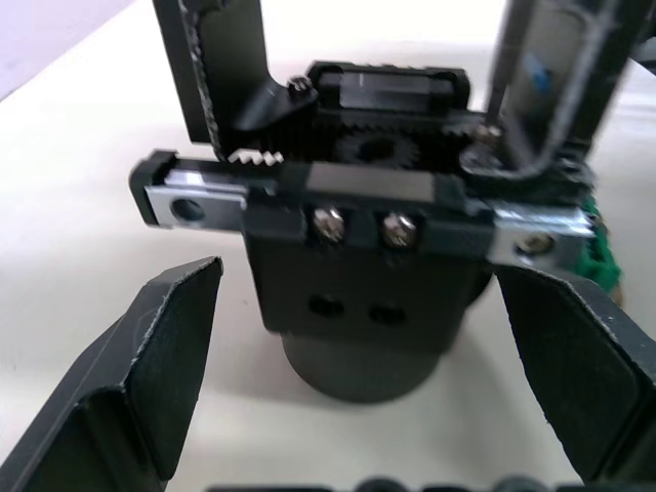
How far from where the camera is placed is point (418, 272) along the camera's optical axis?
2.55 inches

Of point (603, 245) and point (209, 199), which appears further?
point (603, 245)

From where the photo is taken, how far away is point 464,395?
10.7cm

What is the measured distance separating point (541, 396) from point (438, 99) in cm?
6.5

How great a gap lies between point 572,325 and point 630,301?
7.8cm

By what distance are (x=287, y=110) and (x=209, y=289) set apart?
43 mm

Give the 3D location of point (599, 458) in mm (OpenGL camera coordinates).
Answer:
(44, -35, -64)

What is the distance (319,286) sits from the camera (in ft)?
0.23

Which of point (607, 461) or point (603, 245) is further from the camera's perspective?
point (603, 245)

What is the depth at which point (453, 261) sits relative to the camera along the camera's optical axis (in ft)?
0.21

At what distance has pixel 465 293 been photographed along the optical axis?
66mm

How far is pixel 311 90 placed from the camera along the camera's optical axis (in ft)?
0.28

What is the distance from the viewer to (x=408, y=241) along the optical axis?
6.2 centimetres

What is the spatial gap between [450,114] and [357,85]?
2.2 cm

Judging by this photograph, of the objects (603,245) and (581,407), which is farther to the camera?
(603,245)

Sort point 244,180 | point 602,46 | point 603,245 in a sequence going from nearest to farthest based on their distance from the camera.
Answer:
1. point 602,46
2. point 244,180
3. point 603,245

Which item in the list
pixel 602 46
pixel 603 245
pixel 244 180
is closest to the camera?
pixel 602 46

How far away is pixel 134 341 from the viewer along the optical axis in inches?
2.43

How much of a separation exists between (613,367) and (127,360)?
74mm

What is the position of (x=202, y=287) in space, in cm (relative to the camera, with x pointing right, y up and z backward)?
(-2.8, -0.9, -8.7)

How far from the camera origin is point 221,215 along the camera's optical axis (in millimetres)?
74

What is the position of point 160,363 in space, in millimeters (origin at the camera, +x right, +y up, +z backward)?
(-28, -19, -65)

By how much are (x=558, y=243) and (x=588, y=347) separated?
0.72 inches
